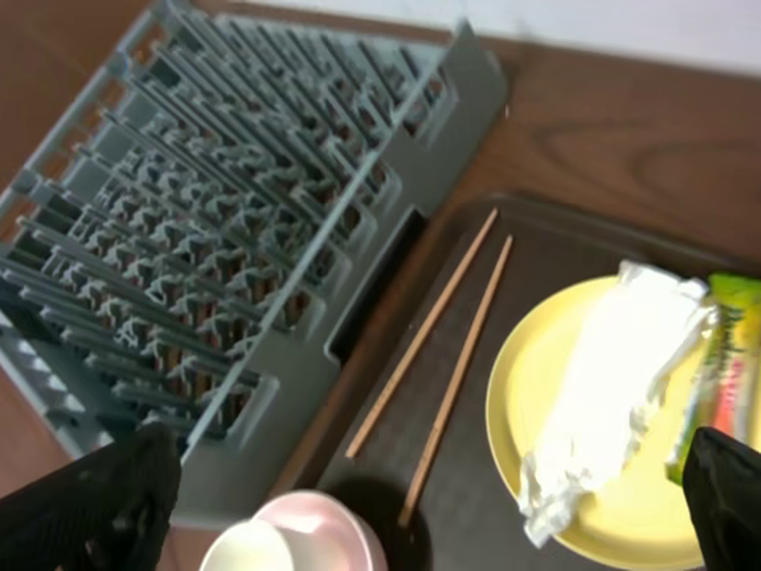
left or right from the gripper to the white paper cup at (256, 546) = left
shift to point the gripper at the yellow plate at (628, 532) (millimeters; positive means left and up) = [-126, -202]
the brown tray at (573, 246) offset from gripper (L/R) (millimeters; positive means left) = -116
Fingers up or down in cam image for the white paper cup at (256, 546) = down
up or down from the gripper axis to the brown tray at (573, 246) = down
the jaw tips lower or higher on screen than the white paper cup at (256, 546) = higher
